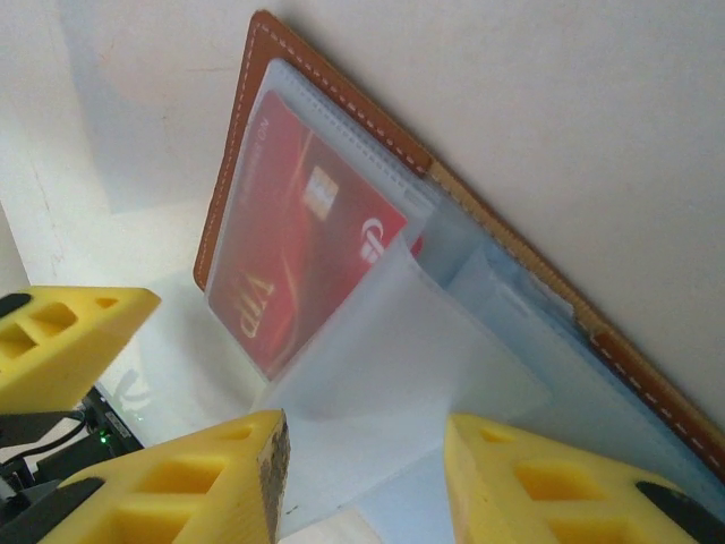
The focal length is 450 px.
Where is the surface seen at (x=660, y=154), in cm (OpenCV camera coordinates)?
(4.4, -1.7, 6.4)

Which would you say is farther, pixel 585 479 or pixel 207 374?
pixel 207 374

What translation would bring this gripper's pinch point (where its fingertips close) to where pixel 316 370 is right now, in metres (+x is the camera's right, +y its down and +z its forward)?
(-0.012, -0.010, 0.013)

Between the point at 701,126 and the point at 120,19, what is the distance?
185mm

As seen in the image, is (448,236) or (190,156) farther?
(190,156)

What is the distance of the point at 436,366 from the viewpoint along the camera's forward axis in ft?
0.294

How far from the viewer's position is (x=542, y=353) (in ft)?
0.259

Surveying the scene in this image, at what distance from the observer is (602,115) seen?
0.068 metres

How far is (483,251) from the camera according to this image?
0.083 metres

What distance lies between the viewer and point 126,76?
174 millimetres

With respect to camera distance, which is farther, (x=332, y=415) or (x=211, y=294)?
(x=211, y=294)

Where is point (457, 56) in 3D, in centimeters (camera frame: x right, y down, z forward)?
(1.8, -3.9, 8.0)

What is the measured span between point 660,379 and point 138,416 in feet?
1.236

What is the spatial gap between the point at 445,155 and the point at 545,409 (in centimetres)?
5.2

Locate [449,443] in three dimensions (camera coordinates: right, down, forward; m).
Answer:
(0.018, 0.034, 0.089)

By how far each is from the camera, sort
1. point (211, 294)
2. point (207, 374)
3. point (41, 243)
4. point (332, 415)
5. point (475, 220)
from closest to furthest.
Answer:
point (475, 220) < point (332, 415) < point (211, 294) < point (207, 374) < point (41, 243)

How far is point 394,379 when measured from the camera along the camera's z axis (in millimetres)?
96

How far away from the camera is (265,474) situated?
76 mm

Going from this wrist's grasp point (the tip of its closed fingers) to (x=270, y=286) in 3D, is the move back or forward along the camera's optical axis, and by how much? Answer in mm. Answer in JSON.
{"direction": "forward", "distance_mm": 35}

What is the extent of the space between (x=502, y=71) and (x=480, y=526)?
2.93 inches

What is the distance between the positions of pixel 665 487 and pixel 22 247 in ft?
2.037

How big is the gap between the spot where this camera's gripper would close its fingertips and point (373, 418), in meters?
0.012

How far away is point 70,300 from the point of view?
14.7cm

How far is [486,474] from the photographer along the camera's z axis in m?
0.066

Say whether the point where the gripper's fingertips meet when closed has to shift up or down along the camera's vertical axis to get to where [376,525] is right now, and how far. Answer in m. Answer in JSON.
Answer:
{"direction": "down", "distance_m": 0.047}

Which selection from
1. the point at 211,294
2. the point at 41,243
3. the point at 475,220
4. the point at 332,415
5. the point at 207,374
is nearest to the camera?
the point at 475,220
